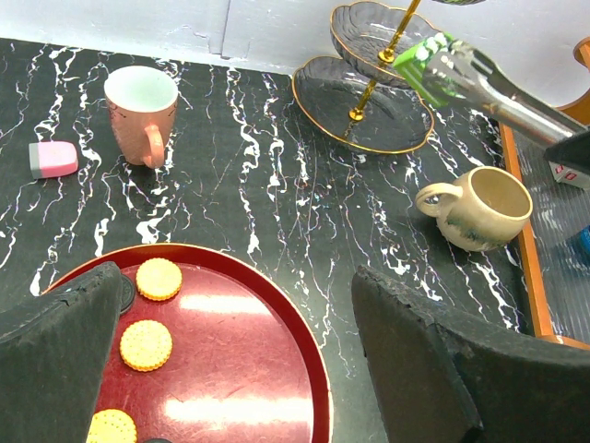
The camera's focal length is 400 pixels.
Question: Is the pink-sided mug at 141,89 positioned on the right or on the left of the beige mug at 483,207, as seen in the image?
Answer: left

Question: For the red tray at 239,388 to reach the location of the pink-sided mug at 141,89, what distances along the camera's left/right, up/down and forward/back are needed?
Answer: 11.3cm to the left, then 31.2cm up, then 7.5cm forward

Question: moving the gripper 59cm forward: do the fingertips end up past the beige mug at 483,207?
Answer: yes

Question: Starting from the beige mug at 483,207, which way in the image do you go to reach the red tray at 239,388: up or down?
Answer: down

